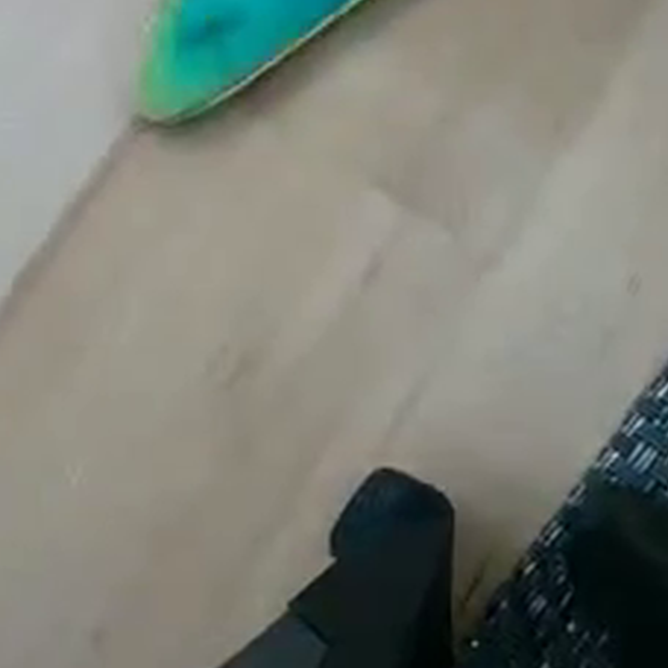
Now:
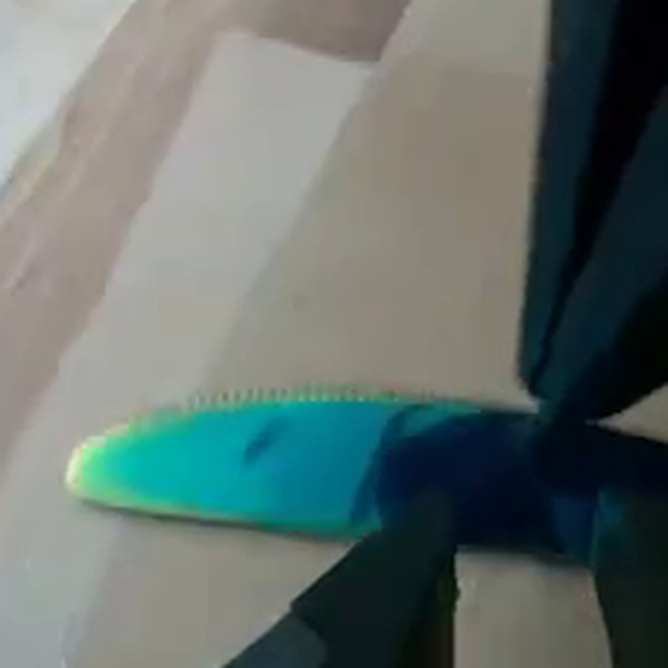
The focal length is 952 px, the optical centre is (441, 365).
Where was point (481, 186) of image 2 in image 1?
out of view
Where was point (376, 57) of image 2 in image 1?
out of view
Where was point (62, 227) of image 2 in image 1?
out of view
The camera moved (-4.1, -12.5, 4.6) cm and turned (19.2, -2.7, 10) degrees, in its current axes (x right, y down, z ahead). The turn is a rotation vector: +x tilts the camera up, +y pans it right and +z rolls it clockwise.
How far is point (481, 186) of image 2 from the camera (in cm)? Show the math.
In image 1: out of view, so can't triangulate
Depth by eye ≈ 15.0 cm
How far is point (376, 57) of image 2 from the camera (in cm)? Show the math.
In image 1: out of view, so can't triangulate
Depth by eye ≈ 16.3 cm
